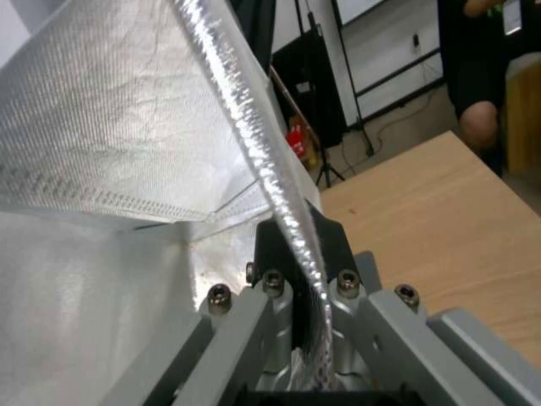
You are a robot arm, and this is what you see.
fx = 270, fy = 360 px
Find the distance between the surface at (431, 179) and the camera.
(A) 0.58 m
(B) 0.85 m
(A) 0.58 m
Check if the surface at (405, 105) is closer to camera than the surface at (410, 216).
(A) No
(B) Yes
(A) No
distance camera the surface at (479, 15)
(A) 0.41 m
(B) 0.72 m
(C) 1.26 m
(C) 1.26 m
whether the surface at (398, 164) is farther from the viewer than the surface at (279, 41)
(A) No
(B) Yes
(A) No
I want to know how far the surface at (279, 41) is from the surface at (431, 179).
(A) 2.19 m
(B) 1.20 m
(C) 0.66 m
(A) 2.19 m
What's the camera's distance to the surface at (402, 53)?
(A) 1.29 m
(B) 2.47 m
(B) 2.47 m
